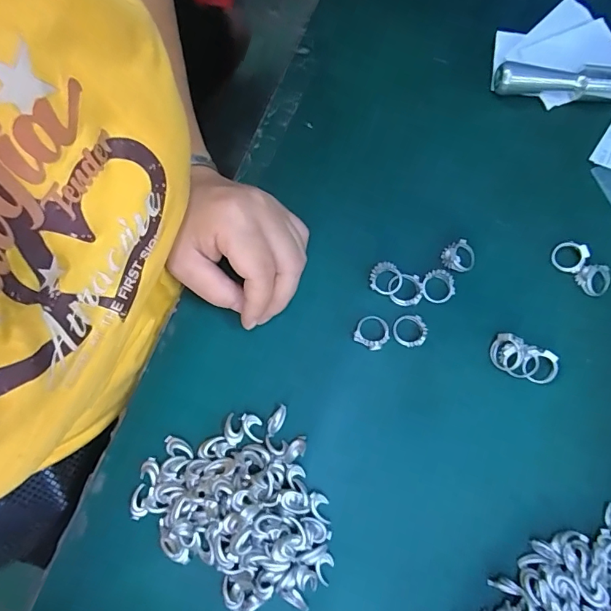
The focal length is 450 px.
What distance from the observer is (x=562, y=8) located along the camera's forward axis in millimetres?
344

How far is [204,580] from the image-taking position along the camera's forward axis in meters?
0.273

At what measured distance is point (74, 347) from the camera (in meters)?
0.211

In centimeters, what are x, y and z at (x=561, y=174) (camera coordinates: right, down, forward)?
(18.7, -9.6, 33.1)

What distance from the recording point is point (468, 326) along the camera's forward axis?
0.998 feet

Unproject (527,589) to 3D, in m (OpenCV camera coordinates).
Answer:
(0.128, 0.165, 0.262)

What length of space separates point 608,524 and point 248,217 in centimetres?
28.4

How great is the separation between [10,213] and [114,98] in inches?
2.48

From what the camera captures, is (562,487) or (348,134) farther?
(348,134)

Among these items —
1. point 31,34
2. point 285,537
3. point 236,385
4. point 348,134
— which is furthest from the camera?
point 348,134

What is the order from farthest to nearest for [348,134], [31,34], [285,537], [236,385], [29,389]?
[348,134] → [236,385] → [285,537] → [29,389] → [31,34]

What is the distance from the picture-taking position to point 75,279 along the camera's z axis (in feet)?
0.674

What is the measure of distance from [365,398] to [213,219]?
0.150 metres

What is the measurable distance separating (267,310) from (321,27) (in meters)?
0.248

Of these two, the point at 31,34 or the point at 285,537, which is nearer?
the point at 31,34

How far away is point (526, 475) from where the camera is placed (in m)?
0.288

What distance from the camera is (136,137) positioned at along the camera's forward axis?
8.01 inches

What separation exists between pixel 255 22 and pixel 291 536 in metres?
1.432

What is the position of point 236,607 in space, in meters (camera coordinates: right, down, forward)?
(-0.040, 0.176, 0.265)

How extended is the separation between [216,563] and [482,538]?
163mm

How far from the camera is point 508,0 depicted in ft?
1.258

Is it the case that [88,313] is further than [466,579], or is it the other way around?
[466,579]

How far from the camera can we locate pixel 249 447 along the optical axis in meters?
0.286
